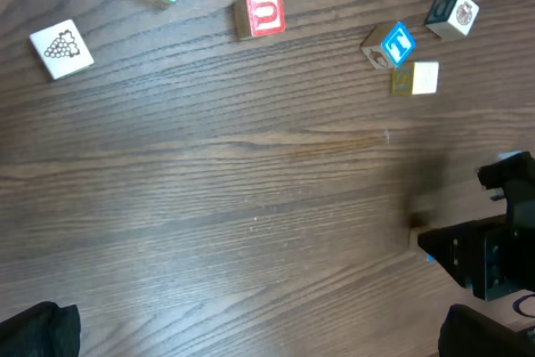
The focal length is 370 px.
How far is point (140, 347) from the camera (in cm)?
36.4
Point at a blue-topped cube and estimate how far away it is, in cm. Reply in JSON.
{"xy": [388, 45], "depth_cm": 33.7}
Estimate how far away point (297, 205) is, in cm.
38.4
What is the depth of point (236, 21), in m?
0.312
